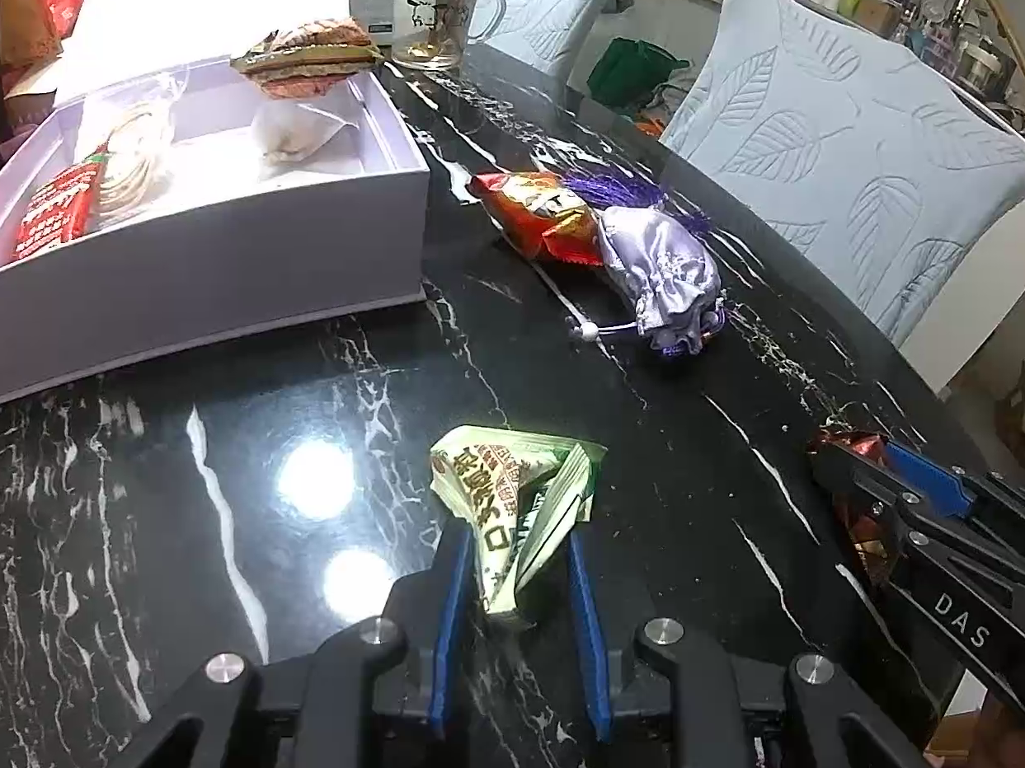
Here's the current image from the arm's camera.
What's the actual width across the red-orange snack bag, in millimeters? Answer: 37 millimetres
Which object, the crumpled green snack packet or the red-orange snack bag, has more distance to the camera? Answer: the red-orange snack bag
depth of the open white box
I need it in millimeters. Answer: 143 millimetres
